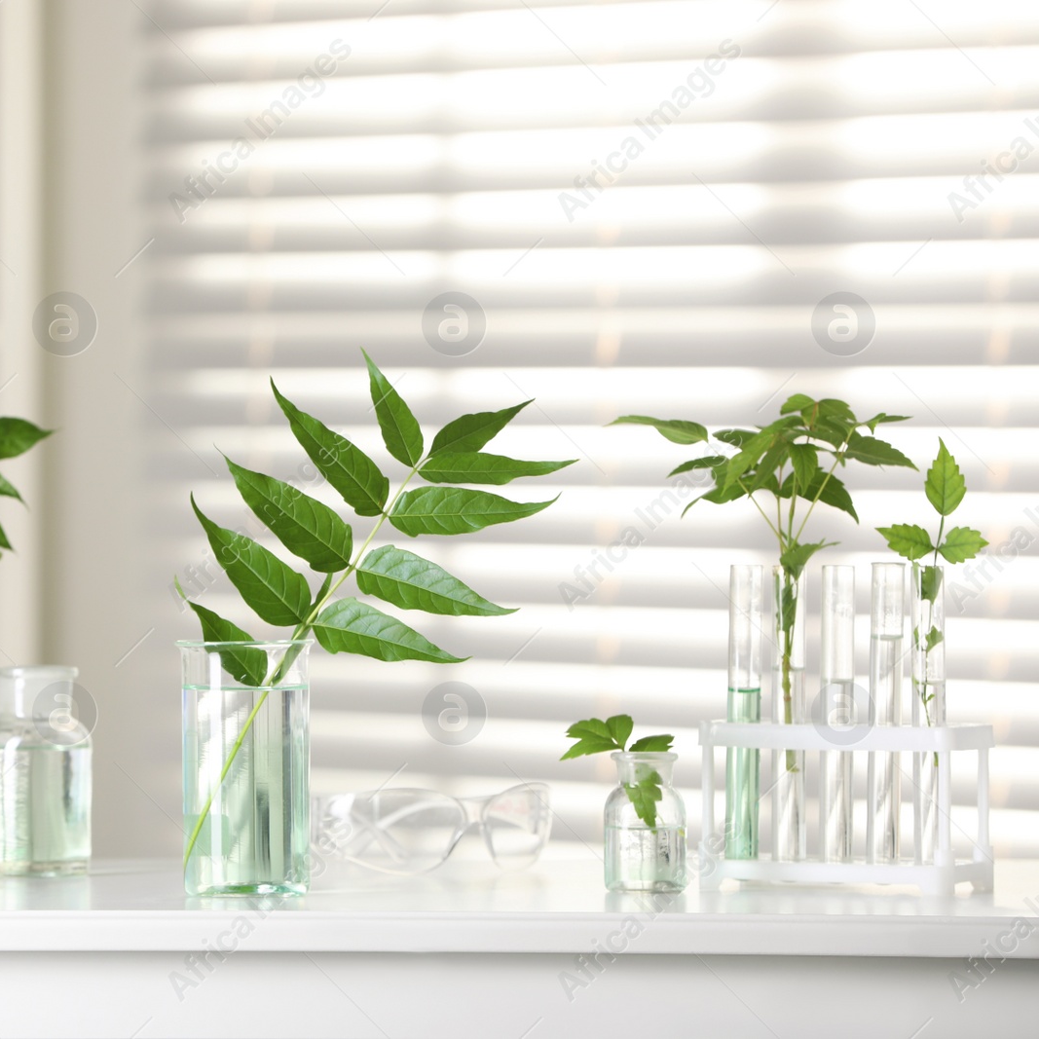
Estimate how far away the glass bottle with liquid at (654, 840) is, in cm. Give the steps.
Edges: (648, 752), (647, 892)
Real size ≈ 6.5 cm
Size in the image = sqrt((648 - 647)^2 + (892 - 752)^2) = 140 px
Focal length ≈ 4190 px
Depth = focal length * real size / size in the image = 4190 * 6.5 / 140 = 194.5 cm
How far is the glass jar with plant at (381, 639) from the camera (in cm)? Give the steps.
Edges: (523, 405), (187, 866)
Real size ≈ 26.1 cm
Size in the image = sqrt((523 - 187)^2 + (866 - 405)^2) = 570 px
Depth = focal length * real size / size in the image = 4190 * 26.1 / 570 = 191.9 cm
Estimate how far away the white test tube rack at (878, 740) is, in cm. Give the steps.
Edges: (701, 807), (989, 811)
Real size ≈ 13.2 cm
Size in the image = sqrt((989 - 701)^2 + (811 - 807)^2) = 288 px
Depth = focal length * real size / size in the image = 4190 * 13.2 / 288 = 192.0 cm
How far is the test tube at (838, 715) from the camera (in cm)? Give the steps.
Edges: (837, 564), (835, 862)
Real size ≈ 13.8 cm
Size in the image = sqrt((837 - 835)^2 + (862 - 564)^2) = 298 px
Depth = focal length * real size / size in the image = 4190 * 13.8 / 298 = 194.0 cm
